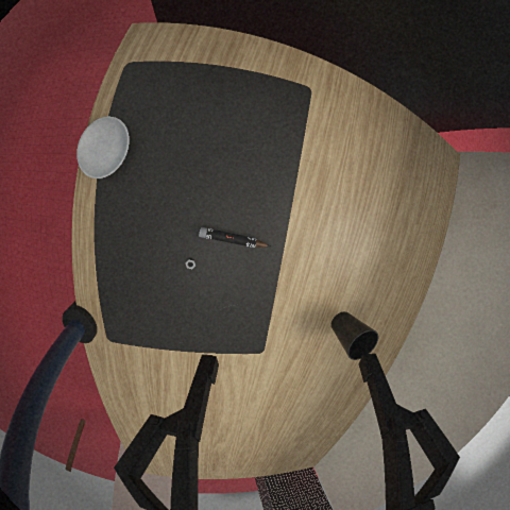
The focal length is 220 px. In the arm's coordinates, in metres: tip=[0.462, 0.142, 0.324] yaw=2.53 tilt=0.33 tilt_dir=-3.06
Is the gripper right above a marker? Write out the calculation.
Marker: at (231, 238)
Spot straight below the gripper: (237, 243)
Gap right in the image ≈ -0.010 m
Gap up in the image ≈ 0.009 m
Image right, in the arm's axes = (cos(yaw), sin(yaw)) = (cos(2.53), sin(2.53)) = (-0.819, 0.574)
Image up, in the arm's axes = (-sin(yaw), cos(yaw)) = (-0.574, -0.819)
Move = gap right * image right + gap up * image up = -0.010 * (-0.819, 0.574) + 0.009 * (-0.574, -0.819) = (0.003, -0.013) m
Target = tip + move = (0.462, 0.142) + (0.003, -0.013) = (0.465, 0.129) m
Distance to move = sqrt(0.003^2 + (-0.013)^2) = 0.013 m
Lined up (within 0.02 m)? 0.013 < 0.02, so yes
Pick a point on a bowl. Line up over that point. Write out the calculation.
Bowl: at (102, 147)
Spot straight below the gripper: (237, 243)
Gap right in the image ≈ -0.244 m
Gap up in the image ≈ 0.186 m
Image right, in the arm's axes = (cos(yaw), sin(yaw)) = (cos(2.53), sin(2.53)) = (-0.819, 0.574)
Image up, in the arm's axes = (-sin(yaw), cos(yaw)) = (-0.574, -0.819)
Move = gap right * image right + gap up * image up = -0.244 * (-0.819, 0.574) + 0.186 * (-0.574, -0.819) = (0.093, -0.292) m
Target = tip + move = (0.462, 0.142) + (0.093, -0.292) = (0.555, -0.150) m
Distance to move = sqrt(0.093^2 + (-0.292)^2) = 0.306 m
Lined up before moving (within 0.02 m)? 0.306 >= 0.02, so no
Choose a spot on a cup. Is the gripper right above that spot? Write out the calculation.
Cup: at (351, 330)
Spot straight below the gripper: (237, 243)
Gap right in the image ≈ 0.219 m
Gap up in the image ≈ -0.181 m
Image right, in the arm's axes = (cos(yaw), sin(yaw)) = (cos(2.53), sin(2.53)) = (-0.819, 0.574)
Image up, in the arm's axes = (-sin(yaw), cos(yaw)) = (-0.574, -0.819)
Move = gap right * image right + gap up * image up = 0.219 * (-0.819, 0.574) + (-0.181) * (-0.574, -0.819) = (-0.075, 0.274) m
Target = tip + move = (0.462, 0.142) + (-0.075, 0.274) = (0.387, 0.416) m
Distance to move = sqrt((-0.075)^2 + 0.274^2) = 0.284 m
Lined up (within 0.02 m)? 0.284 >= 0.02, so no
